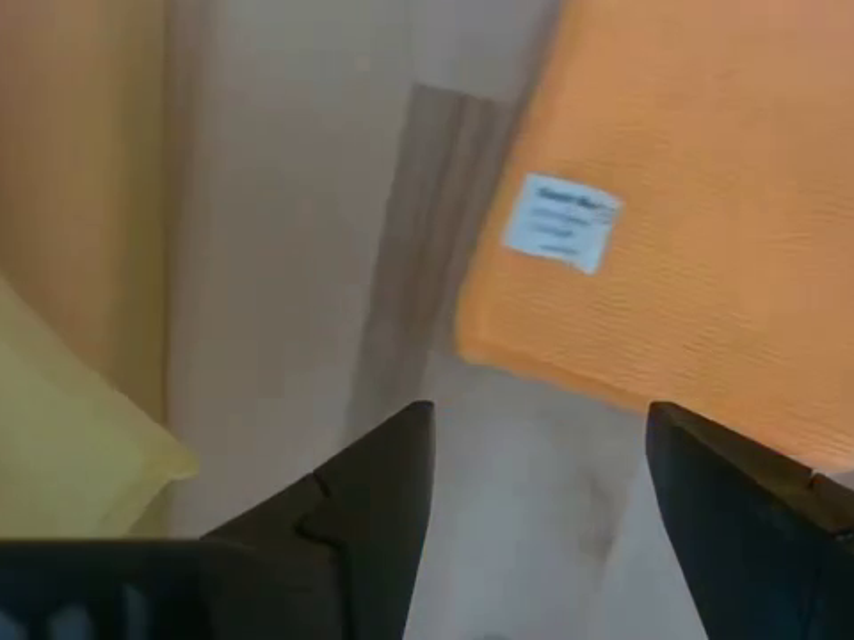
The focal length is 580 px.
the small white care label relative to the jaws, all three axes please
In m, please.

Head 0.010 m right, 0.026 m up and 0.057 m forward.

